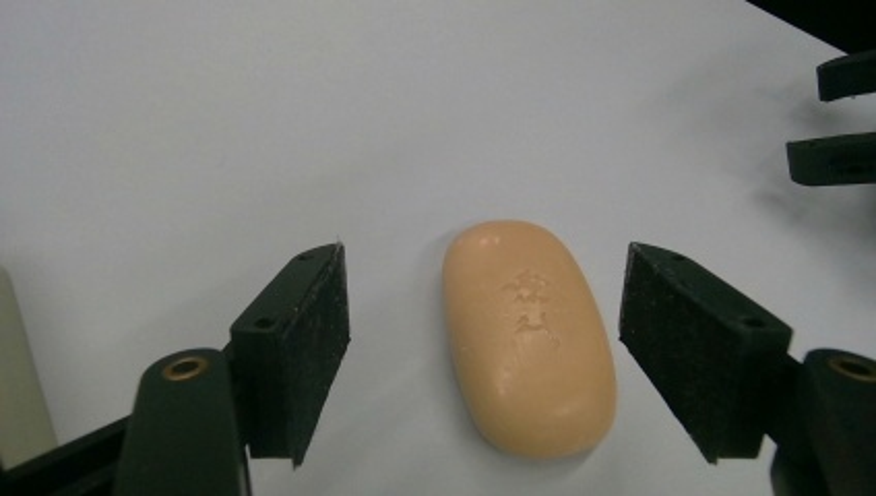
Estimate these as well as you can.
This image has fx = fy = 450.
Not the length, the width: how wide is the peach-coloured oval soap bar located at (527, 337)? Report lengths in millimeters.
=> ~57 millimeters
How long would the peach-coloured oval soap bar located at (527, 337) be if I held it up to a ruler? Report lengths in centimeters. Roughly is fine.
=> ~9 centimeters
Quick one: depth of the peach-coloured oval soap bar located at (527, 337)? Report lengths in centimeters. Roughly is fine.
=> ~15 centimeters
